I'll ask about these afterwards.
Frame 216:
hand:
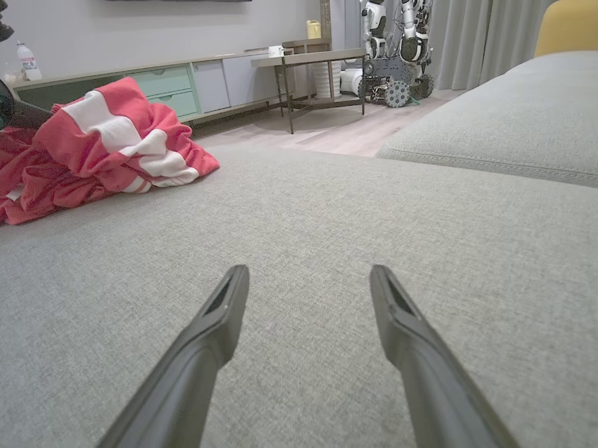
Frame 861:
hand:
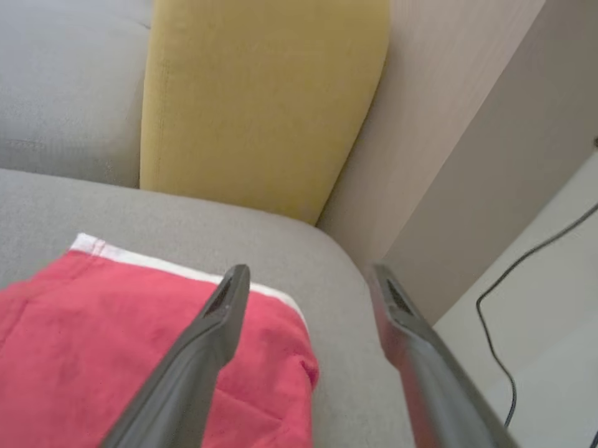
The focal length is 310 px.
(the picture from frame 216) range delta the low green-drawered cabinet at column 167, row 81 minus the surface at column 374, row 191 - 5.7 ft
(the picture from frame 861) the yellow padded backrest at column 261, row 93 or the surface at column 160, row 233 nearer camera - the surface at column 160, row 233
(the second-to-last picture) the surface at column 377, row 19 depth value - 10.4 ft
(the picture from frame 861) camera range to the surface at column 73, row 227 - 0.9 ft
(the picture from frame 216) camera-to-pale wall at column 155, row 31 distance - 7.2 ft
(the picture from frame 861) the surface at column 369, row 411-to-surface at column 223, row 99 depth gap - 0.5 ft
